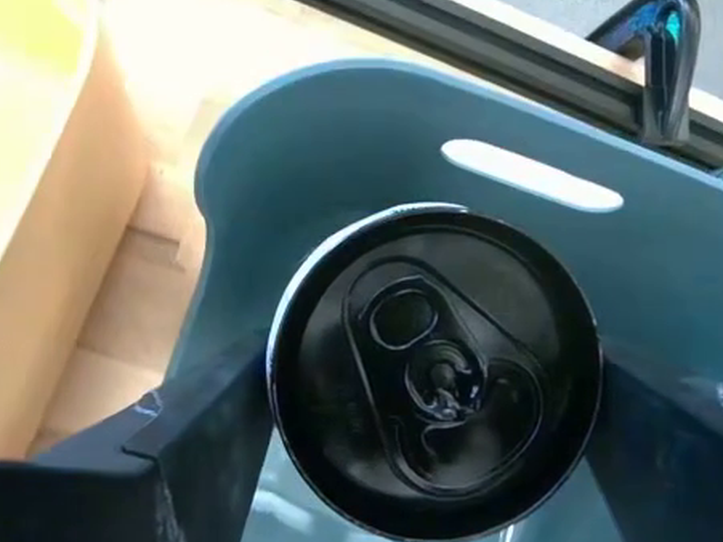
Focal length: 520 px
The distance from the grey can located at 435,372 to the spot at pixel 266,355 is 2.9 cm.
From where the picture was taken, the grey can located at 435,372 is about 8.7 cm away.
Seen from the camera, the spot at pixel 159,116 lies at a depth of 23.2 cm.
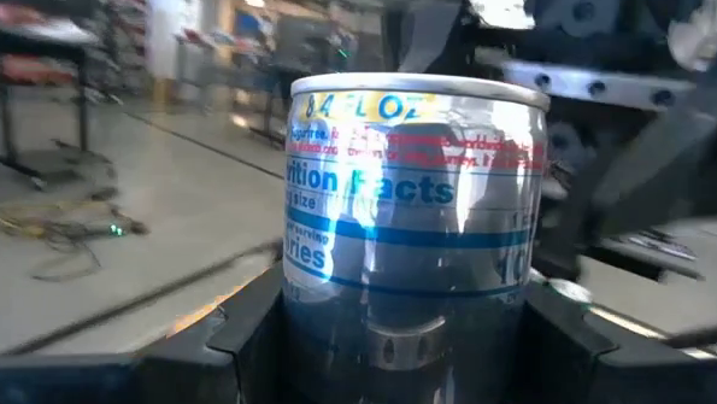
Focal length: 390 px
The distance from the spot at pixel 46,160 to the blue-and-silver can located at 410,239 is 346.4 cm.
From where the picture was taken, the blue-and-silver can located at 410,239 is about 6.7 cm away.
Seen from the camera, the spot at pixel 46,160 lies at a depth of 270.8 cm.
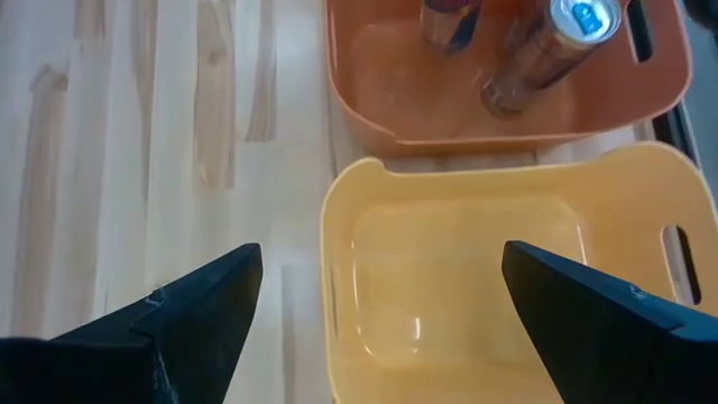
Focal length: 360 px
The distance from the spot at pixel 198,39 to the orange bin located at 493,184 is 34.5 cm.
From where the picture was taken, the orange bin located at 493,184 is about 32.7 cm away.
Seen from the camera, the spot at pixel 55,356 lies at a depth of 4.0 cm.
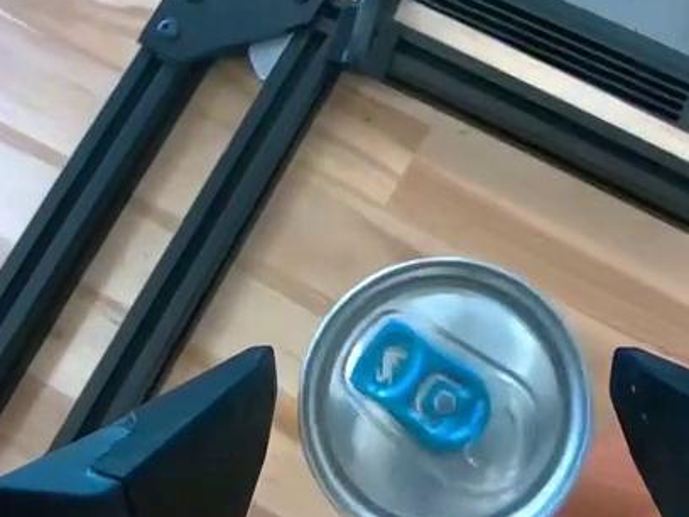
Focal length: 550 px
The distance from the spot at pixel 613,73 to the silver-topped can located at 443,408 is 57.1 cm.
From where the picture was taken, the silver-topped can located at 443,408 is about 9.6 cm away.
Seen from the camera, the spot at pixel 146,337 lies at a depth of 22.4 cm.
